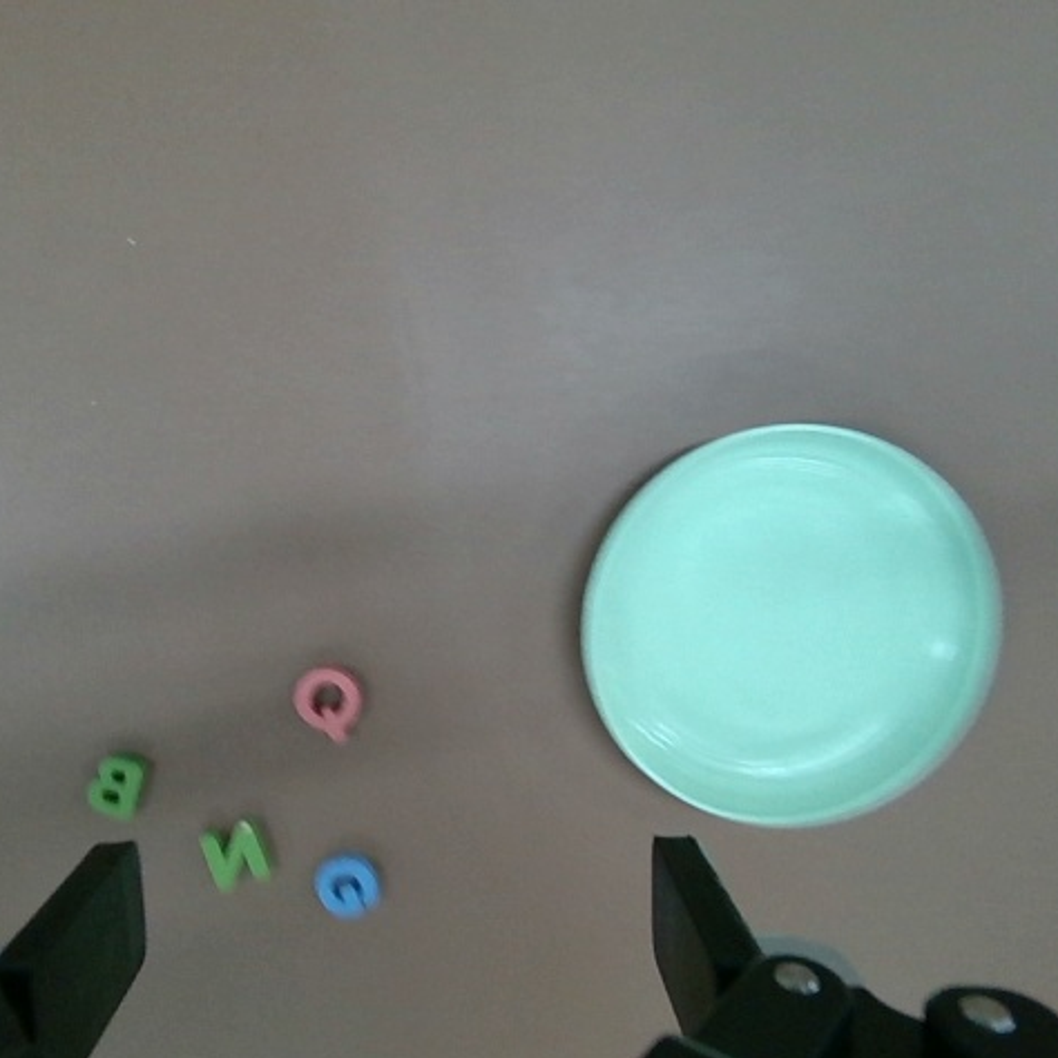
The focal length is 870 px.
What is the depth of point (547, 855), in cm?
46.6
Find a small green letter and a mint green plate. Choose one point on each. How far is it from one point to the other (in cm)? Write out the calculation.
Small green letter: at (242, 849), depth: about 45.9 cm
Mint green plate: at (793, 597), depth: about 44.4 cm
Gap across the image: about 31.8 cm
Depth gap = 45.9 - 44.4 = 1.5 cm
Total distance = sqrt(gap across the image^2 + depth gap^2) = sqrt(31.8^2 + 1.5^2) = 31.8 cm
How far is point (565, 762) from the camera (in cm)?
45.9
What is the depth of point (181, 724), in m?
0.46
